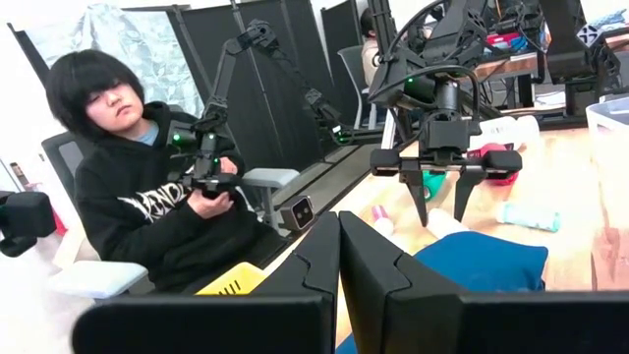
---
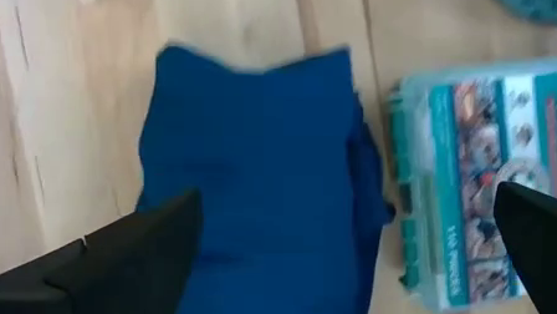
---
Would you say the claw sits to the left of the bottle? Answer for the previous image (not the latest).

Yes.

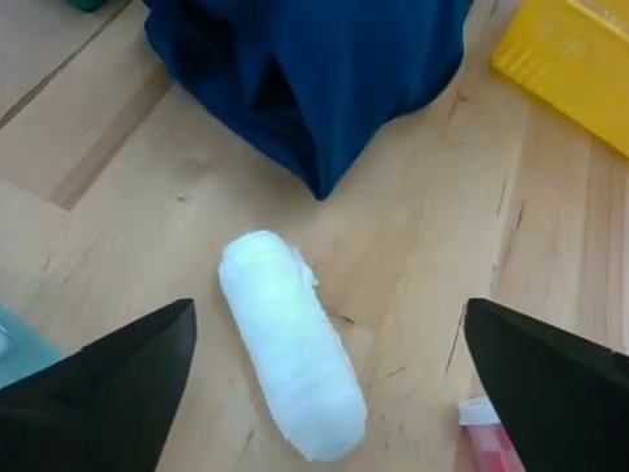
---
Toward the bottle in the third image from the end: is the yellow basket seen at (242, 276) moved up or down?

Up.

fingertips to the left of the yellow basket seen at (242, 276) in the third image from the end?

No.

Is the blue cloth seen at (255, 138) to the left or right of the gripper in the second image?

Left.

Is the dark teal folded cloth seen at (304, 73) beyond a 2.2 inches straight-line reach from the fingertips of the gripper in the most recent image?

Yes.

